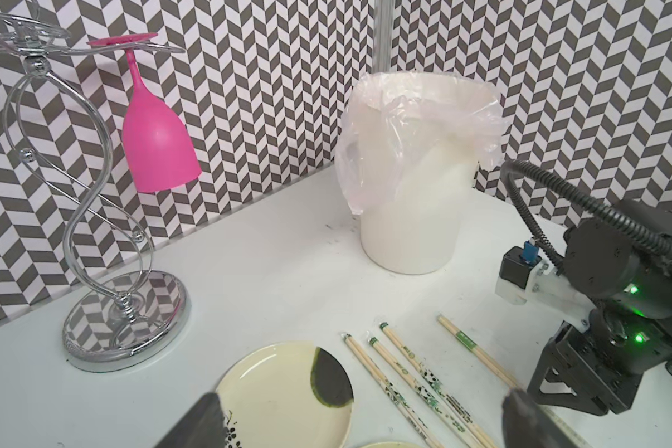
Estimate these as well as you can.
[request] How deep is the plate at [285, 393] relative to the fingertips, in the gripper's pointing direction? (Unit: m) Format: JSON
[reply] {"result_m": 0.211}
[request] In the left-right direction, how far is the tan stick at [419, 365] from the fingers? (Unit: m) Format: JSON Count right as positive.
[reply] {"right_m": 0.087}
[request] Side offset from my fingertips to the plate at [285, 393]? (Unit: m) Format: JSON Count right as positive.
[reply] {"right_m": -0.067}
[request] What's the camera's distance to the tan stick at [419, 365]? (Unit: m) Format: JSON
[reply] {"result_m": 0.446}
